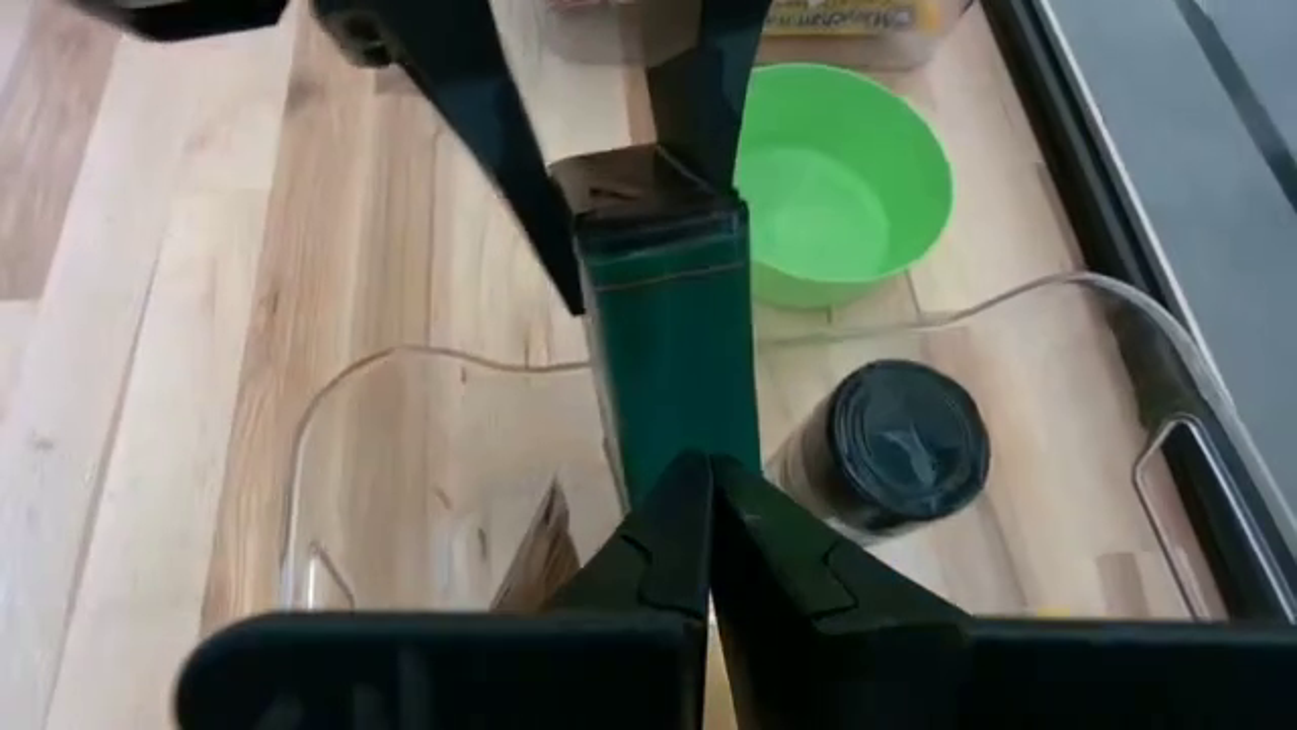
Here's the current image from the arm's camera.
Is the dark round lid under 0.02m across? Answer in JSON.
Answer: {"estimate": false}
Centring the dark round lid horizontally in the frame: does it need to travel right or left? Answer in JSON.
Answer: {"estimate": "left"}
In the image, is the green bowl at pixel (844, 183) up or down from the dark round lid? Answer in JSON.
Answer: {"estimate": "up"}
Does the green bowl at pixel (844, 183) have to move farther from or closer to the camera to get to the dark round lid? Answer in JSON.
Answer: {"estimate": "closer"}
If the camera stays put, does the green bowl at pixel (844, 183) need to go right or left to end up horizontally centred? Answer in JSON.
Answer: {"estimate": "left"}
